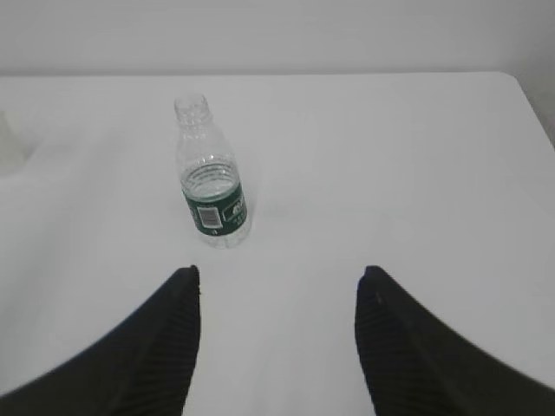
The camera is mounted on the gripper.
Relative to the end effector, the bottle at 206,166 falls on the left.
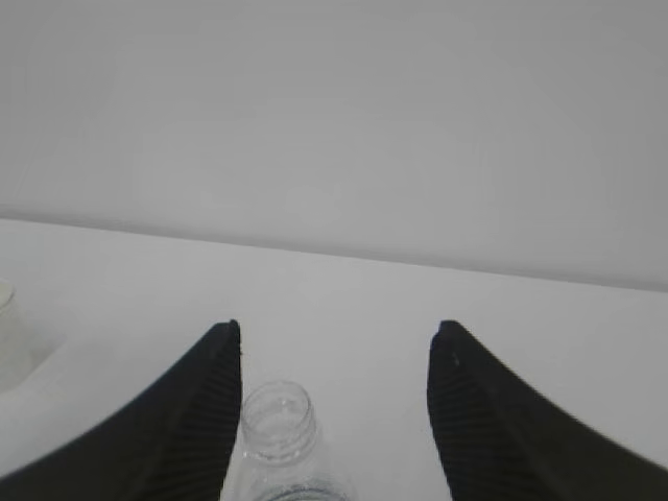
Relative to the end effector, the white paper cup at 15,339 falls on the left.
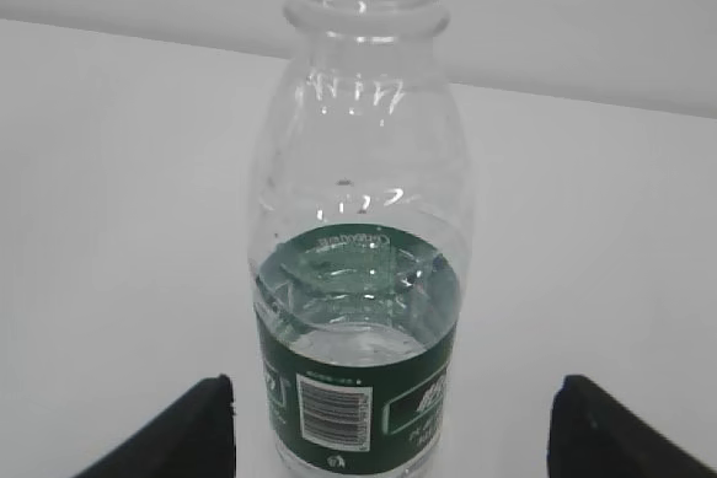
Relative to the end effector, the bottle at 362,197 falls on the left.
